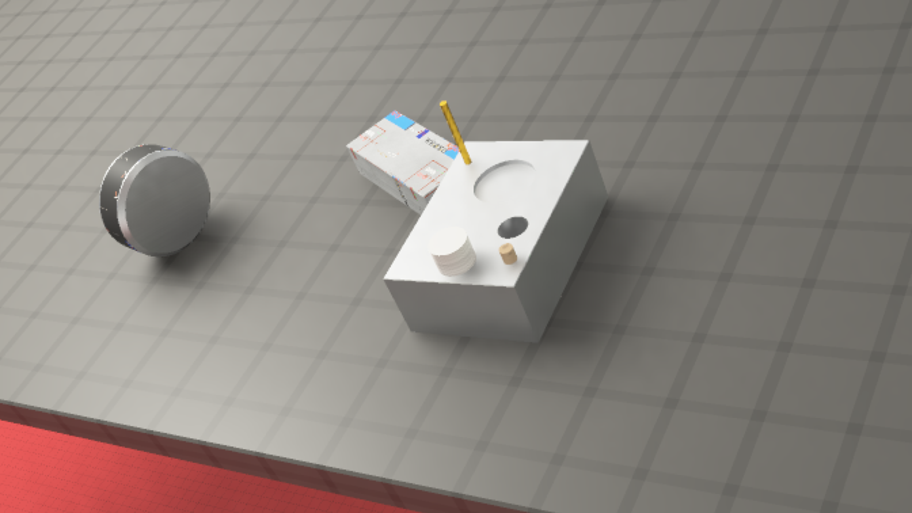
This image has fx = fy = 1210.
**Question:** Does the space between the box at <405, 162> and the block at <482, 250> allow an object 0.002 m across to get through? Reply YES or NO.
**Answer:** YES

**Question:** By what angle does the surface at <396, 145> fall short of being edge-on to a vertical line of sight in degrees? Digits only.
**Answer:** 90

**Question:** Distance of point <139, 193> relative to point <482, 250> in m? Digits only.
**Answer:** 0.308

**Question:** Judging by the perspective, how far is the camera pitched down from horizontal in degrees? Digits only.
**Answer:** 38

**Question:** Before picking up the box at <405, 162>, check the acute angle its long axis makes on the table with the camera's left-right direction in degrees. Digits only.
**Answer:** 55

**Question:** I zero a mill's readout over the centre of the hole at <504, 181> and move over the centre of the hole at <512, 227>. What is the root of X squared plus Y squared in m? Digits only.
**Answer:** 0.049

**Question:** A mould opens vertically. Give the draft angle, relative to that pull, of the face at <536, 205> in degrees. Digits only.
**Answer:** 90

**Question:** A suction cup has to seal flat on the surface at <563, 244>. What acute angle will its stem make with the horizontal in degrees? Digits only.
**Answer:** 0

